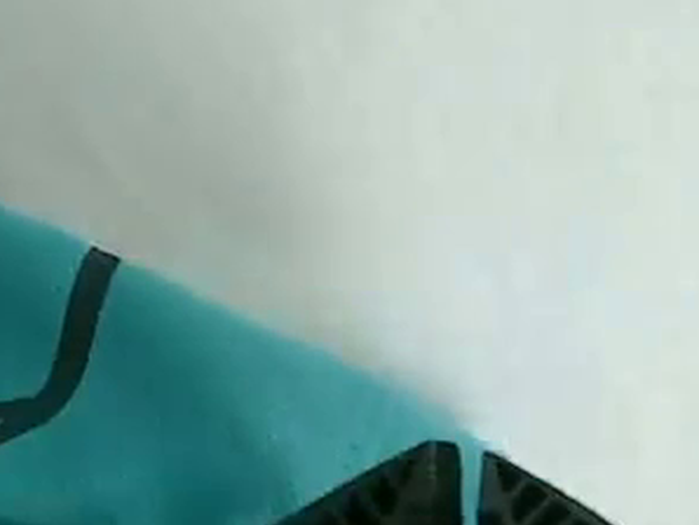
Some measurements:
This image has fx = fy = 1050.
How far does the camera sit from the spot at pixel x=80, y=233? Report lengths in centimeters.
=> 17.0cm
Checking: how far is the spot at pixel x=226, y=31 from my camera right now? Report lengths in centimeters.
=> 17.3cm
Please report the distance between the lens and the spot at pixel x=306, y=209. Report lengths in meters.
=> 0.173m
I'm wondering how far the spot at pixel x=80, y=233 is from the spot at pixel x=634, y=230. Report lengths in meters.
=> 0.089m
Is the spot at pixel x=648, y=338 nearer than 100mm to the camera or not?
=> no
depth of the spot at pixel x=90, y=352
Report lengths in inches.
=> 6.3in
